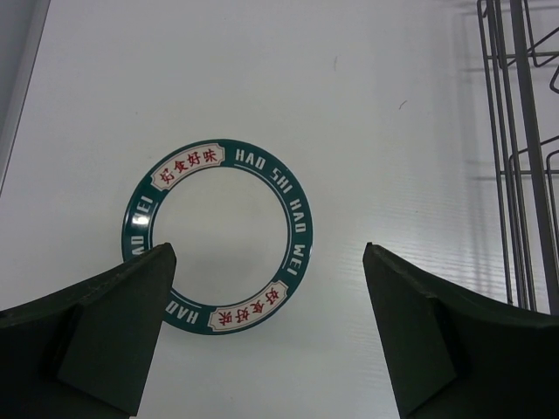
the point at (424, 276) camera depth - 10.2 centimeters
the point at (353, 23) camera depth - 35.6 centimeters
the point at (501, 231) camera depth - 30.4 centimeters
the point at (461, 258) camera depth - 30.4 centimeters
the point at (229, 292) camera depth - 31.6 centimeters
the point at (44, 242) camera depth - 34.9 centimeters
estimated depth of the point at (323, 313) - 30.8 centimeters
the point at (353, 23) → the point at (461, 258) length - 26.0 centimeters
